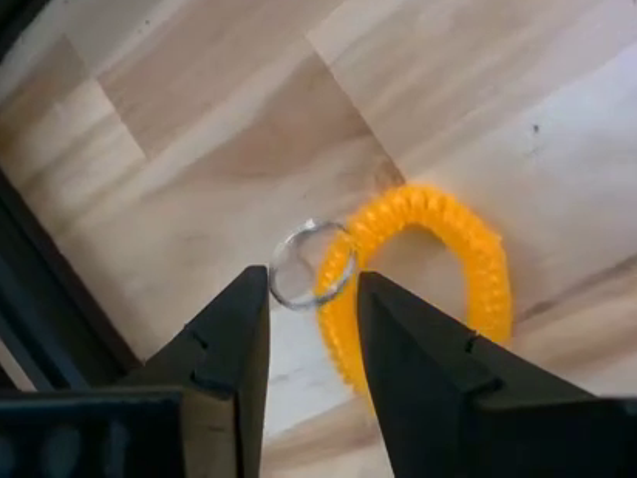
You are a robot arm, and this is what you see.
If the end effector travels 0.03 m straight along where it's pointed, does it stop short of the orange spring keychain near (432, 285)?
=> no
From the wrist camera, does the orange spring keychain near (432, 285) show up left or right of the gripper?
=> right
